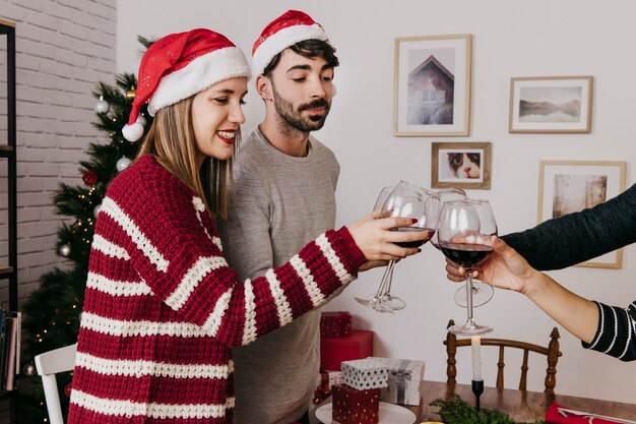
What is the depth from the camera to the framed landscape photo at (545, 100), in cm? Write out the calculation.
Opposite edges: (508, 105), (592, 105)
Actual span across the line of sight ≈ 39.2 cm
Apparent span = 592 - 508 = 84 px
Focal length ≈ 680 px
Depth = focal length * actual span / apparent span = 680 * 39.2 / 84 = 317.3 cm
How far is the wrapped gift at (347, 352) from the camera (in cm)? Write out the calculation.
Opposite edges: (320, 356), (373, 344)
Actual span across the line of sight ≈ 25.5 cm
Apparent span = sqrt((373 - 320)^2 + (356 - 344)^2) = 54 px
Depth = focal length * actual span / apparent span = 680 * 25.5 / 54 = 321.1 cm
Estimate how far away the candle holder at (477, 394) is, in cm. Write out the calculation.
Opposite edges: (477, 380), (477, 411)
Actual span across the line of sight ≈ 8.0 cm
Apparent span = 411 - 380 = 31 px
Depth = focal length * actual span / apparent span = 680 * 8.0 / 31 = 175.5 cm
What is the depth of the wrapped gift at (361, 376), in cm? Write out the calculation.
Opposite edges: (340, 374), (388, 374)
Actual span across the line of sight ≈ 11.8 cm
Apparent span = 388 - 340 = 48 px
Depth = focal length * actual span / apparent span = 680 * 11.8 / 48 = 167.2 cm
